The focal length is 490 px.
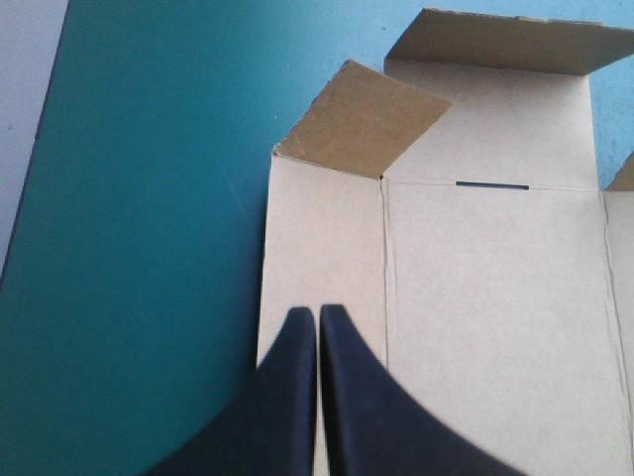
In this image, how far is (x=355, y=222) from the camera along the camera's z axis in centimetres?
36.7

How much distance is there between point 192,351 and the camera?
0.342 meters

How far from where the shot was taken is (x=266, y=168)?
0.383m

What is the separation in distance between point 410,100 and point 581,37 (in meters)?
0.150

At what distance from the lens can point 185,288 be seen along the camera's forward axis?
0.353 meters

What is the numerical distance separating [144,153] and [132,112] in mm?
36

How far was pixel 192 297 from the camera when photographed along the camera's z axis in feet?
1.152

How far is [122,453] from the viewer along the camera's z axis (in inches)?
12.64

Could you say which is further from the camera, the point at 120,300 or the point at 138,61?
the point at 138,61

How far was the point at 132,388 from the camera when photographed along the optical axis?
332 millimetres

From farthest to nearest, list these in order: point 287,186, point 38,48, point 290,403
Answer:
1. point 38,48
2. point 287,186
3. point 290,403

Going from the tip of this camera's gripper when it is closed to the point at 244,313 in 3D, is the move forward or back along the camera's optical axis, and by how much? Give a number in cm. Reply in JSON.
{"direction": "forward", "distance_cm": 23.1}

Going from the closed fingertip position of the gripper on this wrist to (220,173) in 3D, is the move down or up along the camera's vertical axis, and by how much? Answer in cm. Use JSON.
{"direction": "up", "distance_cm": 6.3}

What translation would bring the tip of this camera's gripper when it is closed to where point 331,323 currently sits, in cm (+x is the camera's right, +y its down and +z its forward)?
(0.2, -0.8, -1.6)

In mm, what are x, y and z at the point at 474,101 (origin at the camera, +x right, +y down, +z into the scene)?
(135, -94, 415)

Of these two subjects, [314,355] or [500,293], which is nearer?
[314,355]

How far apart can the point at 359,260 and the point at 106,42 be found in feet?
0.878

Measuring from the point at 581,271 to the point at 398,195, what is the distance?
0.500 feet

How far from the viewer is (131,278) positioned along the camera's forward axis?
0.351m

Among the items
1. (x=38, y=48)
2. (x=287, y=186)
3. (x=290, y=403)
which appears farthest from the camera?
(x=38, y=48)

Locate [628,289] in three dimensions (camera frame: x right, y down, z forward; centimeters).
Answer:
(24.3, 5.8, 38.2)

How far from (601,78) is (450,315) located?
0.256 m

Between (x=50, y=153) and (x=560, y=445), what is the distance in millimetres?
425

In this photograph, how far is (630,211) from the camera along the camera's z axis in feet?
1.312

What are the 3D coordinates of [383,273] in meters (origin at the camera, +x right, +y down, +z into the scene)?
(0.053, 0.045, 0.369)

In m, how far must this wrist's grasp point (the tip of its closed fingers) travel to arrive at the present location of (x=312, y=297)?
0.216
